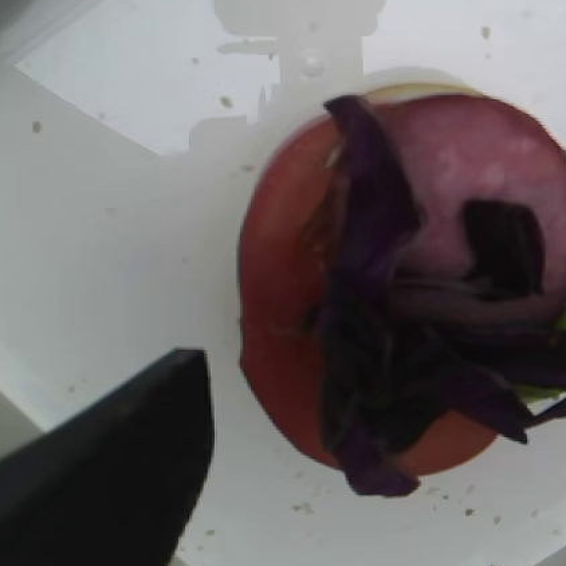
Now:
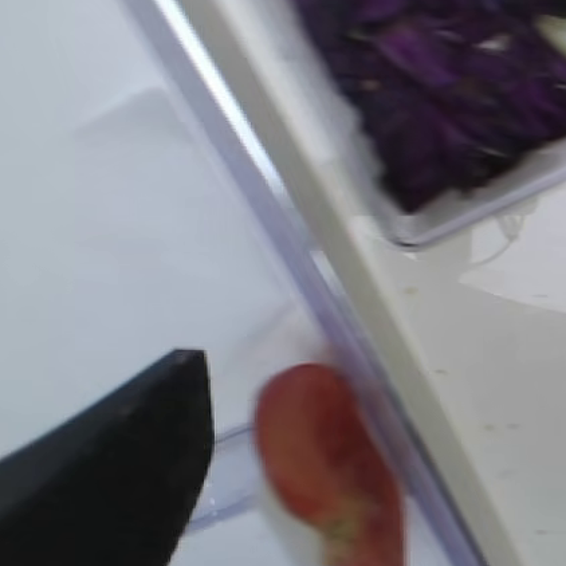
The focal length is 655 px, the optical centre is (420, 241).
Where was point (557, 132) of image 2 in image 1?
out of view
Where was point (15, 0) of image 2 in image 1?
out of view
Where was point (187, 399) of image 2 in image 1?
on the gripper
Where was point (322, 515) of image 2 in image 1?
out of view
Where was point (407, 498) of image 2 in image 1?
hidden
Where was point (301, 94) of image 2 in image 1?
out of view
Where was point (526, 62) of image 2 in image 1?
out of view
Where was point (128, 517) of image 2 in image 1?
on the gripper
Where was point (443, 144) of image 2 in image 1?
out of view
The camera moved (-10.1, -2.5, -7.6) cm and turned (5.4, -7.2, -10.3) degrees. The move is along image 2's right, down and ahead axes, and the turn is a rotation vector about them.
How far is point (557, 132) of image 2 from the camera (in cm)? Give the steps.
Match in image 1: out of view, so can't triangulate
Depth ≈ 21.7 cm
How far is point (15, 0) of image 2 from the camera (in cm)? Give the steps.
Match in image 1: out of view, so can't triangulate
Depth ≈ 22.8 cm
